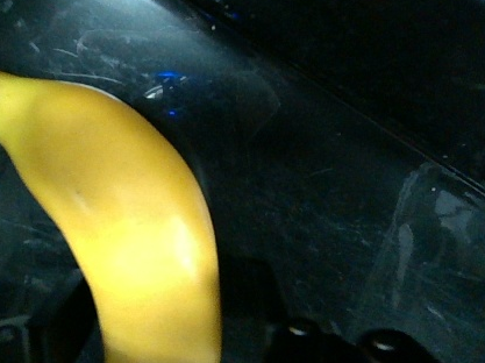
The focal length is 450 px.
1. Does the yellow banana at (121, 230) lie left or right of the jaws? Reply in plain English.
Looks like left.
2. What's the camera depth reading for the yellow banana at (121, 230)? Reply in plain English.
Its depth is about 11.9 cm.
